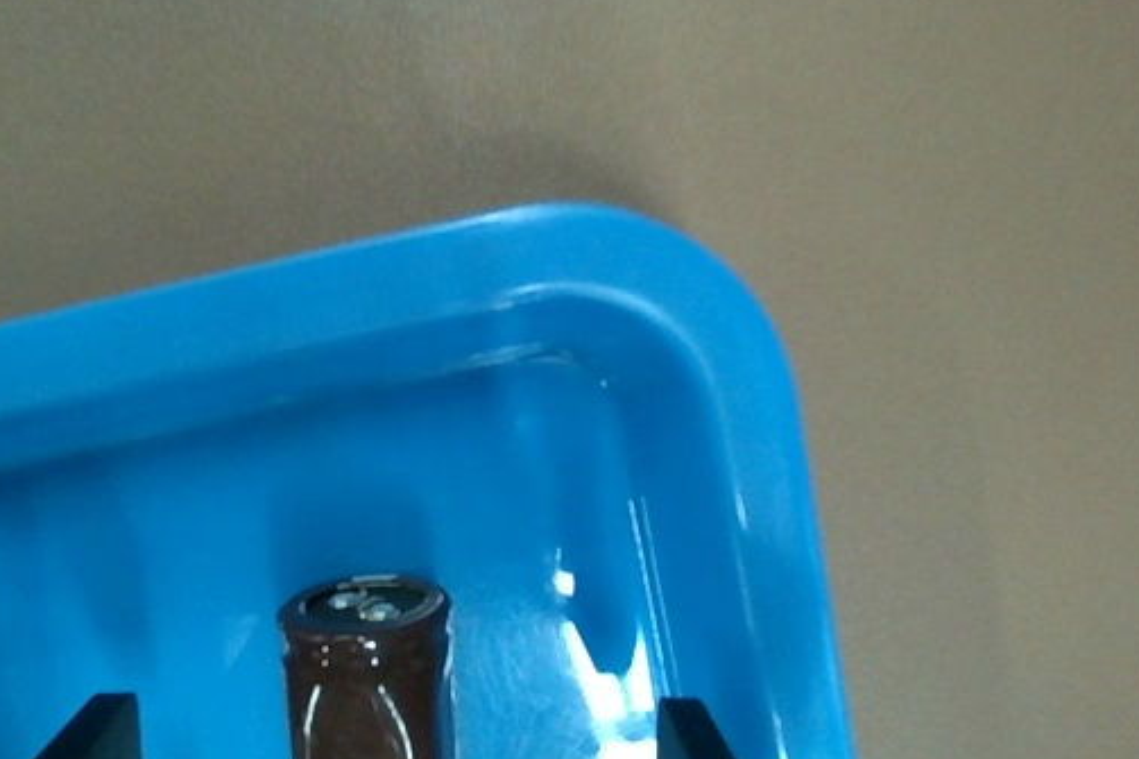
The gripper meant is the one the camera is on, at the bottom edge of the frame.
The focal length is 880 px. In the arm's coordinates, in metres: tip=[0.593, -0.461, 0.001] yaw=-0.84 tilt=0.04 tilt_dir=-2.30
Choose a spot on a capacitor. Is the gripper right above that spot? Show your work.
Capacitor: at (372, 753)
Spot straight below the gripper: (398, 744)
Error right in the image ≈ -0.002 m
Error up in the image ≈ 0.011 m
Image right, in the arm's axes = (cos(yaw), sin(yaw)) = (cos(-0.84), sin(-0.84)) = (0.667, -0.745)
Image up, in the arm's axes = (-sin(yaw), cos(yaw)) = (0.745, 0.667)
Move = error right · image right + error up · image up = -0.002 · (0.667, -0.745) + 0.011 · (0.745, 0.667) = (0.007, 0.009) m
Target = tip + move = (0.593, -0.461) + (0.007, 0.009) = (0.600, -0.452) m
Distance to move = √(0.007² + 0.009²) = 0.011 m
Lined up (within 0.02 m)? 0.011 < 0.02, so yes
